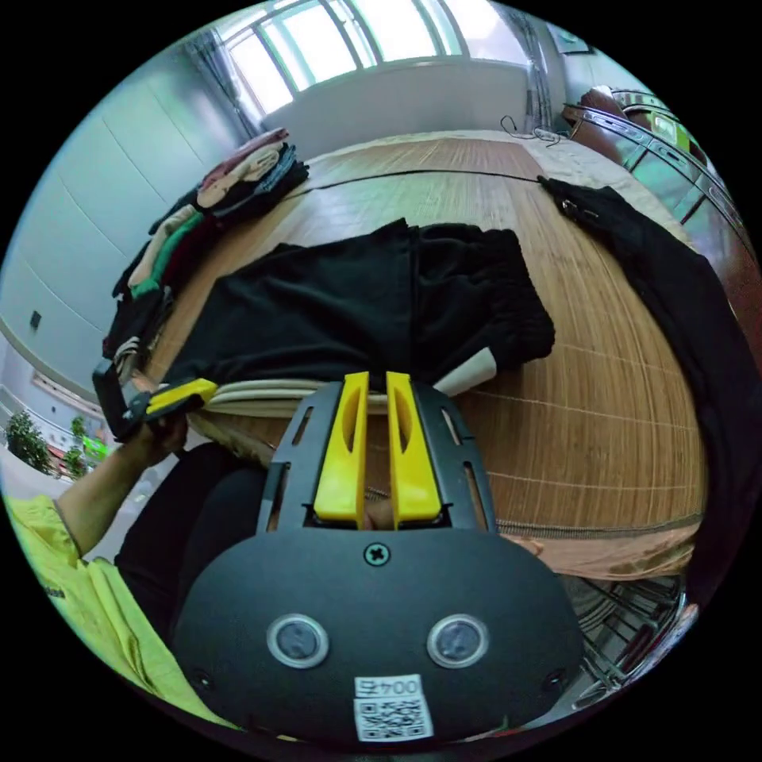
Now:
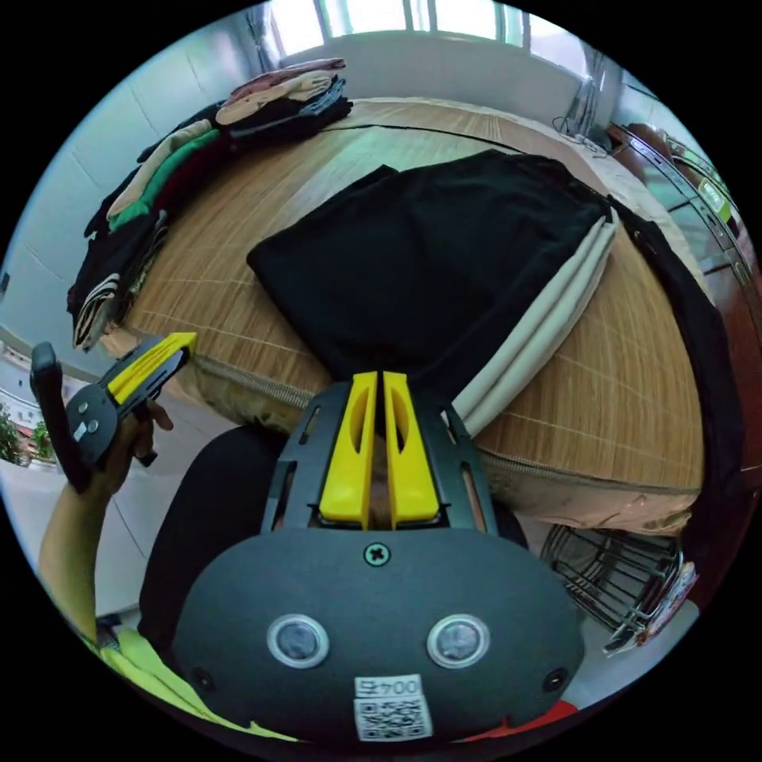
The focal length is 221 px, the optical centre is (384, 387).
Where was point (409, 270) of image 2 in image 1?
[262, 330]
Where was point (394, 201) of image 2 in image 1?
[275, 275]
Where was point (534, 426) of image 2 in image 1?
hidden
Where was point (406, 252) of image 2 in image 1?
[265, 317]
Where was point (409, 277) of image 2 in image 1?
[260, 335]
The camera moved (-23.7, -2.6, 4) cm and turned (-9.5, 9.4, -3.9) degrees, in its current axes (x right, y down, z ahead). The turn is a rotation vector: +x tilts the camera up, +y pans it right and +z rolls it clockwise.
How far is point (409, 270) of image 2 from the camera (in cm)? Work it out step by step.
Same point in image 1: (262, 330)
Lens distortion: too large to triangulate
Depth ≈ 19.6 cm
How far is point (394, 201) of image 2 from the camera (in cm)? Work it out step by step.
Same point in image 1: (275, 275)
Lens distortion: too large to triangulate
Depth ≈ 22.0 cm
